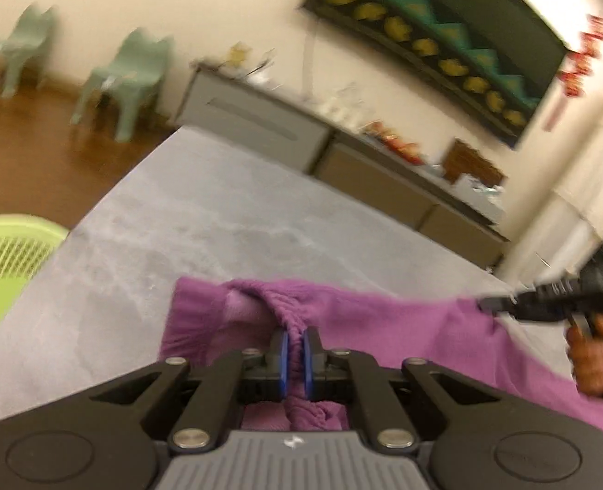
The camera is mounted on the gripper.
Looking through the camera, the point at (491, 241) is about 166.3 centimeters away.
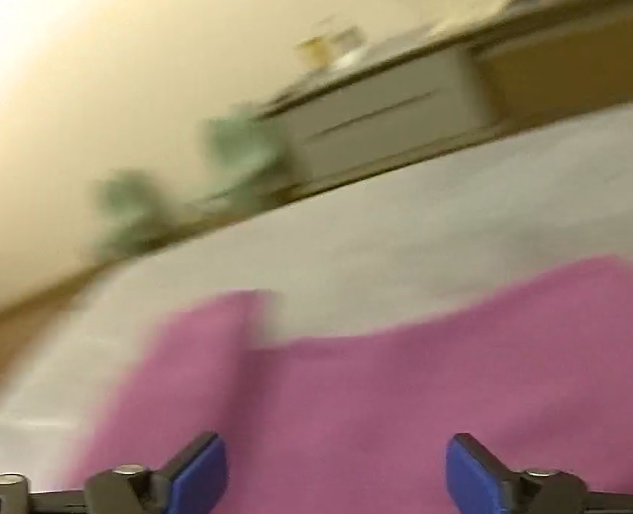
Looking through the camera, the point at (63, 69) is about 225.0 centimeters away.
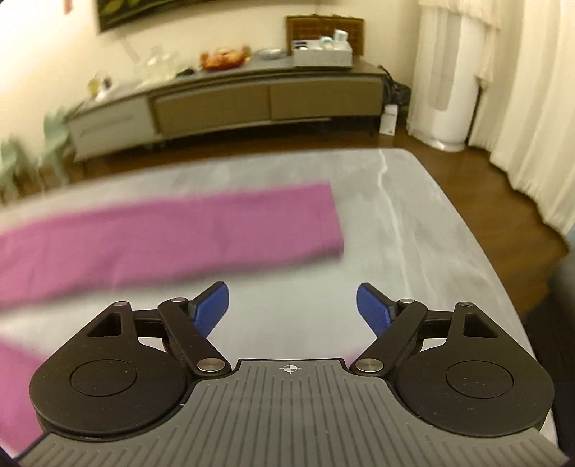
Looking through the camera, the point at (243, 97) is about 112.6 centimeters away.
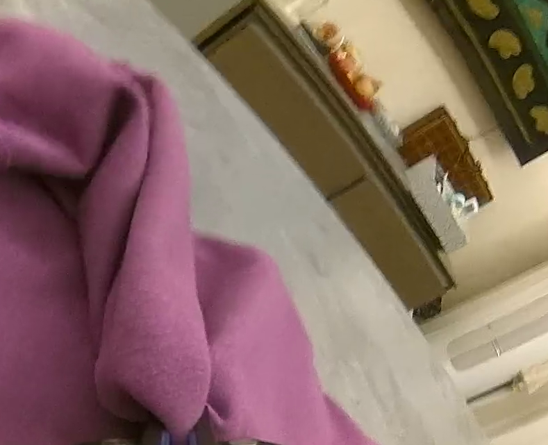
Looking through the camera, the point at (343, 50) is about 156.2 centimeters away.
